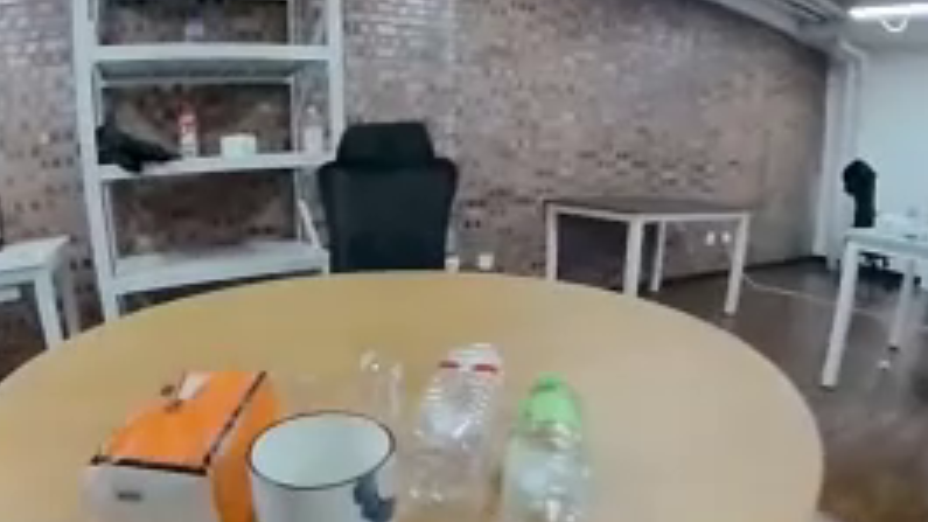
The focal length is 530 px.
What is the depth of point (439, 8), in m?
2.72
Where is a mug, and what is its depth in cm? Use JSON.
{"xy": [327, 506], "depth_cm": 23.9}
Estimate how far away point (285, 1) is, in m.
2.35
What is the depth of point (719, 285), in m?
3.99
